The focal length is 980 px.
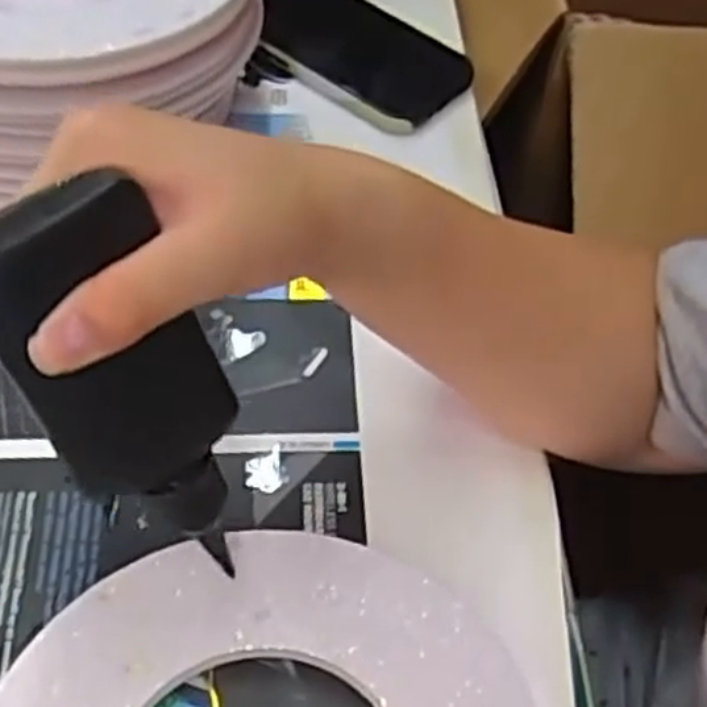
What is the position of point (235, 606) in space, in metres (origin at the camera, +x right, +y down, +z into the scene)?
(-0.044, 0.094, 0.364)

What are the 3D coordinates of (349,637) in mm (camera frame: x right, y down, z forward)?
(-1, 105, 360)

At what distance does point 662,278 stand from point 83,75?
0.859 ft

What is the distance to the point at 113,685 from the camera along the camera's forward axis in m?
0.343

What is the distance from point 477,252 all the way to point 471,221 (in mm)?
15

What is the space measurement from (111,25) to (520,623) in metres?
0.306

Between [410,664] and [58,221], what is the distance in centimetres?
20.2

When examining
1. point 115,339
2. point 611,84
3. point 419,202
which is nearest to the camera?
point 115,339

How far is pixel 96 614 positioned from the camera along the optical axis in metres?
0.359

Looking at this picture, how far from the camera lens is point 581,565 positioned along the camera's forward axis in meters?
0.727

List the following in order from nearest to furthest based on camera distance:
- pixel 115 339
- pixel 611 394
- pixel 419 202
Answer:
1. pixel 115 339
2. pixel 419 202
3. pixel 611 394

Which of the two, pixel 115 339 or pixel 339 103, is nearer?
pixel 115 339

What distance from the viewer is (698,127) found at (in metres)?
0.564

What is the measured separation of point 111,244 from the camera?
26.4cm

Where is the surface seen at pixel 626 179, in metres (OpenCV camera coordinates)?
(0.161, -0.102, 0.576)

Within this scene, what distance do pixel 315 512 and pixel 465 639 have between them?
0.278 feet

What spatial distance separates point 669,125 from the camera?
563 millimetres

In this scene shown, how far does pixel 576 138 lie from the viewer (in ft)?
1.828

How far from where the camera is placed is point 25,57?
1.372 feet

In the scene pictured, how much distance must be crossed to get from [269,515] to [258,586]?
0.140ft

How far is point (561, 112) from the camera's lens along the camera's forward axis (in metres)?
0.584

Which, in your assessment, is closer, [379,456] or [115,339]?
[115,339]
